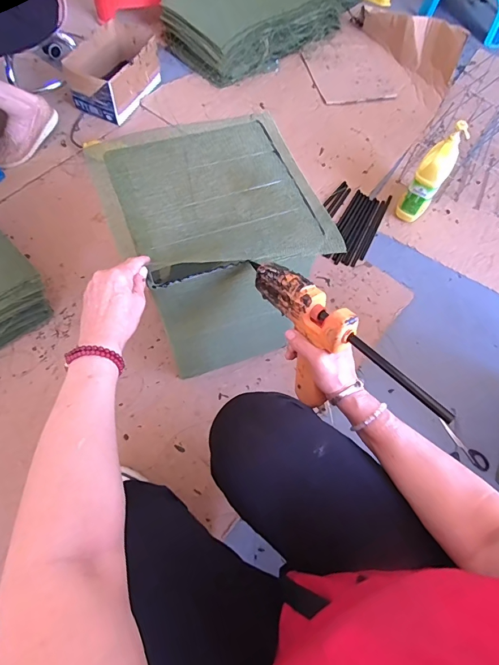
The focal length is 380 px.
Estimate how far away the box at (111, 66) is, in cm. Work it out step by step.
Endpoints: (151, 30), (75, 106)
Actual span ≈ 34.7 cm
Apparent span = √((151 - 75)² + (106 - 30)²) = 107 px
Depth = focal length × actual span / apparent span = 380 × 34.7 / 107 = 123.2 cm
